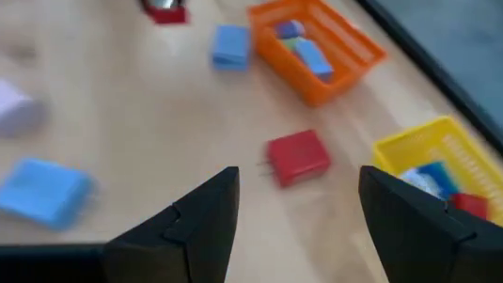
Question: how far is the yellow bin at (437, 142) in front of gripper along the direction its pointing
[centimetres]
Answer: About 22.3 centimetres.

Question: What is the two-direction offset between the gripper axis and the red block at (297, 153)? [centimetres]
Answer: Right 1.3 centimetres; down 7.8 centimetres.

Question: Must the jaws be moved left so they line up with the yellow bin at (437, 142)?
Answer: No.

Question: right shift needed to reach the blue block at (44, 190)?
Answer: No.

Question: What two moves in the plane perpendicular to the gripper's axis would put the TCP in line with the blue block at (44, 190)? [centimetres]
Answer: Left 20.0 centimetres; down 8.1 centimetres.

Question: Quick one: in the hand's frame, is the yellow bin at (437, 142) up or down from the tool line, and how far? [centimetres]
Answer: Down 8.1 centimetres.

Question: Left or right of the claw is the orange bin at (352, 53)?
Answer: Right.

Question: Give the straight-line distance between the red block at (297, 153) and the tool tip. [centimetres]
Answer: About 20.2 centimetres.

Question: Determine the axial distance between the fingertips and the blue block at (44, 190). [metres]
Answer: About 0.120 metres.

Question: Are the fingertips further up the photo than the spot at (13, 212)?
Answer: Yes.

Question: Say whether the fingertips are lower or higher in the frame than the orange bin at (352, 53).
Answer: Lower.

